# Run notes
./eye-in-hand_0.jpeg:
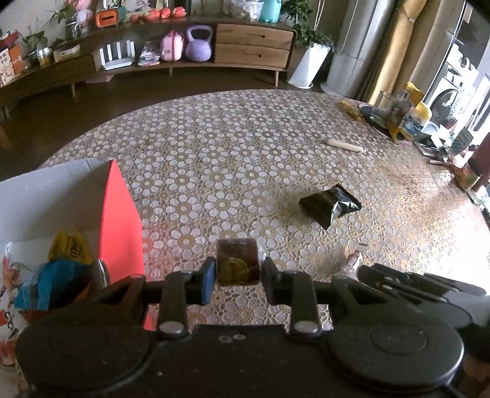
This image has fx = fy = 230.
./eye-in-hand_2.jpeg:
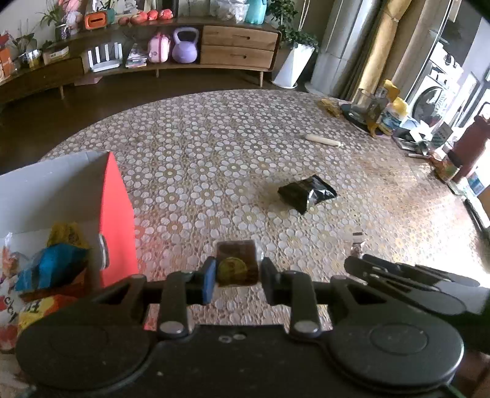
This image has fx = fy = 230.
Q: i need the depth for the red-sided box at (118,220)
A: approximately 19.4 cm
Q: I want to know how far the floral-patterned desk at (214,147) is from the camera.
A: approximately 37.3 cm
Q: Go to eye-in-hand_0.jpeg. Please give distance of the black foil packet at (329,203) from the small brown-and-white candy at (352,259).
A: approximately 7.6 cm
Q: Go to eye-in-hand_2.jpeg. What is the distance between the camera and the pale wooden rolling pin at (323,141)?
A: approximately 42.2 cm
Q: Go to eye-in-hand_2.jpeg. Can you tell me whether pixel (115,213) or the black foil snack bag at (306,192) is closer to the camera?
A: pixel (115,213)
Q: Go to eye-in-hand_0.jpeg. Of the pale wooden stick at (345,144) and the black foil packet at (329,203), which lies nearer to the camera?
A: the black foil packet
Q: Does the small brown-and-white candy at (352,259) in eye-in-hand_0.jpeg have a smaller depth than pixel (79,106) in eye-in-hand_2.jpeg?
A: yes
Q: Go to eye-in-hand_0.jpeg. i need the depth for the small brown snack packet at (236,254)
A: approximately 13.1 cm
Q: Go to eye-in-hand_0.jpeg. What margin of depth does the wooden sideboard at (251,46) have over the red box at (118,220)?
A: approximately 105.4 cm
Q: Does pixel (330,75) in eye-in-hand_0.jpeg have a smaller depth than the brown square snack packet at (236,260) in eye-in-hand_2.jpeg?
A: no
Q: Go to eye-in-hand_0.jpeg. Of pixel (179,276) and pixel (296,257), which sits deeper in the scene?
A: pixel (296,257)
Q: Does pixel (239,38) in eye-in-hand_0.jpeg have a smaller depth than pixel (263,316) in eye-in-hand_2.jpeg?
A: no
